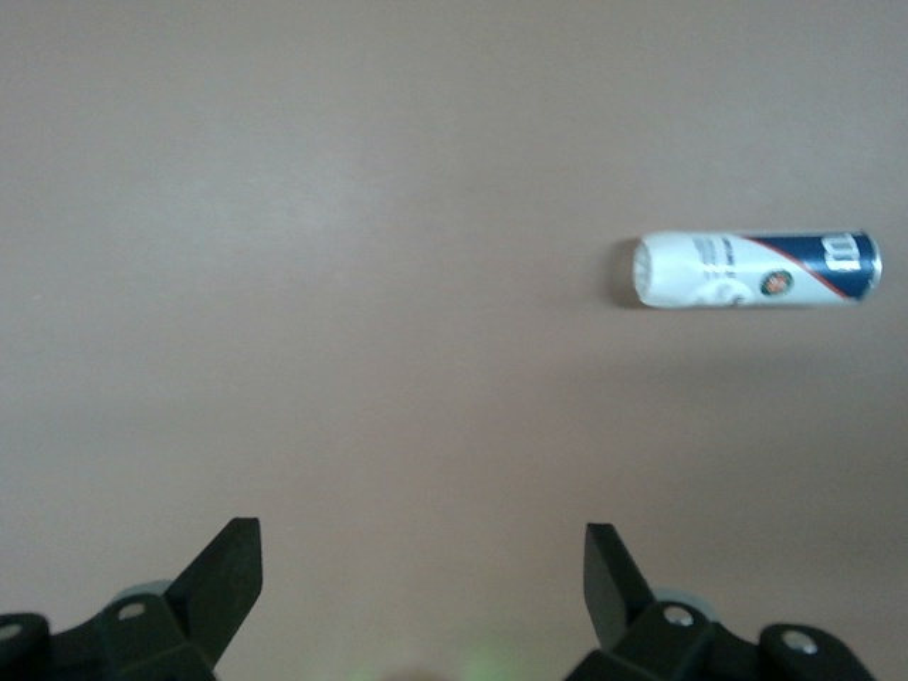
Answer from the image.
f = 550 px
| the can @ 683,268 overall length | 0.224 m |
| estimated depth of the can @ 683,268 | 0.519 m |
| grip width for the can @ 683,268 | 0.068 m |
